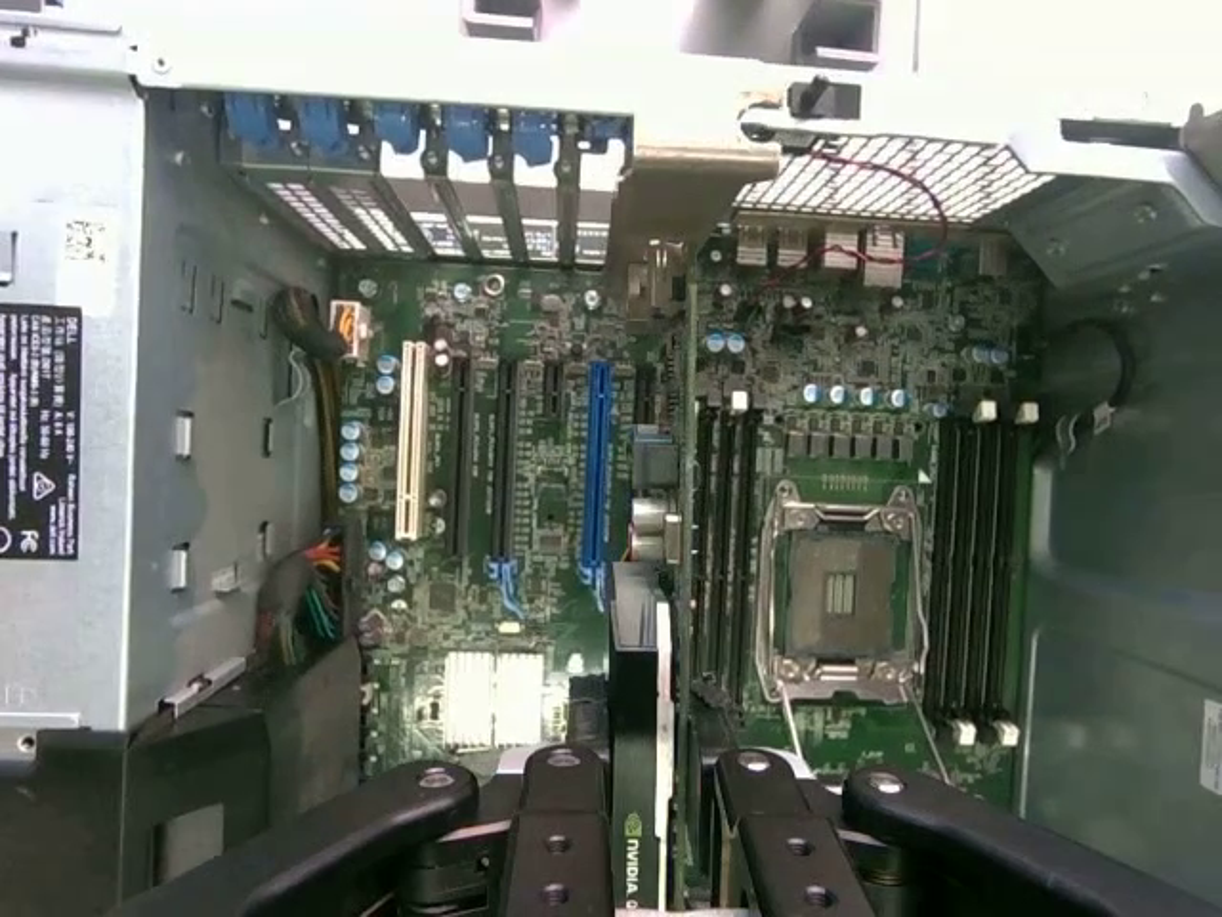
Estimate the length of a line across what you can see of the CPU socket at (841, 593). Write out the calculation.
Real size ≈ 8.6 cm
Edges: (841, 505), (841, 692)
Apparent size = 692 - 505 = 187 px
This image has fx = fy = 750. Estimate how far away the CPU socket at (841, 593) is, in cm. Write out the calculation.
Distance = focal length · real size / apparent size = 750 · 8.6 / 187 = 34.5 cm
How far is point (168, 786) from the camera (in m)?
0.200
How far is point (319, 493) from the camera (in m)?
0.331
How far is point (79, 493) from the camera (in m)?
0.189
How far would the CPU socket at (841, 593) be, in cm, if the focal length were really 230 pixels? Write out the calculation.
Distance = focal length · real size / apparent size = 230 · 8.6 / 187 = 10.6 cm
